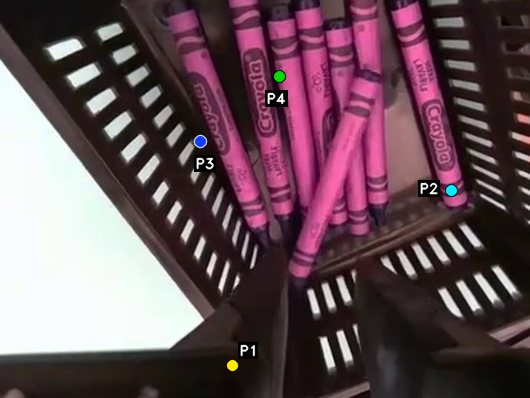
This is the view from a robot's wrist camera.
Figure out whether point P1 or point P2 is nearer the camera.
Point P1.

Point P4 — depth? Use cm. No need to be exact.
13 centimetres.

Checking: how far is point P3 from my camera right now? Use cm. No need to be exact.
14 centimetres.

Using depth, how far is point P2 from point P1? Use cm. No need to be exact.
13 centimetres.

